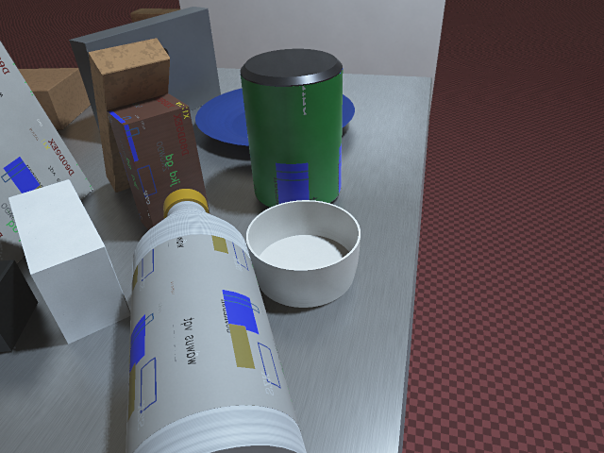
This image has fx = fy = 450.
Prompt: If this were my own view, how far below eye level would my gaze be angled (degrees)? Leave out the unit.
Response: 37

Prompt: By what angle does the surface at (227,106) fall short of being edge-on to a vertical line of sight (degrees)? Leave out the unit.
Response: 71

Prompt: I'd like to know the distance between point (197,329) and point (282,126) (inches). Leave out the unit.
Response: 6.9

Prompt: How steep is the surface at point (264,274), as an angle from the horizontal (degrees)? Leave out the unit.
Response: 87

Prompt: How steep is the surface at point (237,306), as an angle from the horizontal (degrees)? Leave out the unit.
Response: 35

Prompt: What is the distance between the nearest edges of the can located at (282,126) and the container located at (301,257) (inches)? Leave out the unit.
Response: 1.1

